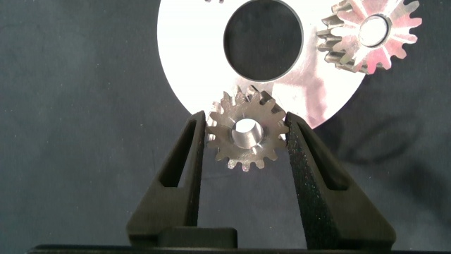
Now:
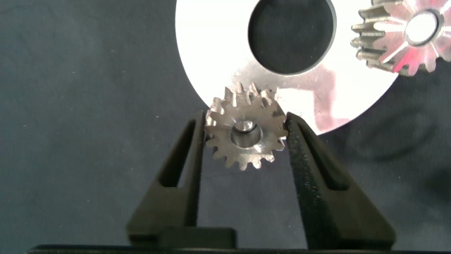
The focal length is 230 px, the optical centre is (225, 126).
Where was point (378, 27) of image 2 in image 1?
[335, 32]
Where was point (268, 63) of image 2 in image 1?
[245, 73]
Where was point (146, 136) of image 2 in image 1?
[132, 144]
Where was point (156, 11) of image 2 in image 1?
[137, 25]
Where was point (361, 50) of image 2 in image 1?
[328, 54]
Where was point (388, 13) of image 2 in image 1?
[342, 20]
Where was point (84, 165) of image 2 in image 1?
[73, 174]
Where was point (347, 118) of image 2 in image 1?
[325, 118]
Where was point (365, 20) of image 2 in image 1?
[328, 27]
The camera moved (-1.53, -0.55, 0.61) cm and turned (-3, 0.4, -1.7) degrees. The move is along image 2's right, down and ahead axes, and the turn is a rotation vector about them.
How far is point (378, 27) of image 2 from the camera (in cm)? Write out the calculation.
Same point in image 1: (335, 32)
Lens distortion: small
Corrected for the turn = (335, 32) rotated by (3, -0.4, 1.7) degrees = (338, 21)
Disparity in x = 338 − 378 = -40 px
Pixels from centre = 338 − 225 = 113 px
Depth = (focal length × move right − pixels from centre × move ahead) ÷ disparity = (230 × (-1.53) − 113 × 0.61) ÷ (-40) = (-351.9 − 68.93) ÷ (-40) = -420.83 ÷ (-40) = 10.5 cm
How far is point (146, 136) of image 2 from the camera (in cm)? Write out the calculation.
Same point in image 1: (132, 144)
Lens distortion: small
Corrected for the turn = (132, 144) rotated by (3, -0.4, 1.7) degrees = (130, 129)
Disparity in x = 130 − 146 = -16 px
Pixels from centre = 130 − 225 = -95 px
Depth = (focal length × move right − pixels from centre × move ahead) ÷ disparity = (230 × (-1.53) − (-95) × 0.61) ÷ (-16) = (-351.9 − (-57.95)) ÷ (-16) = -293.95 ÷ (-16) = 18.4 cm
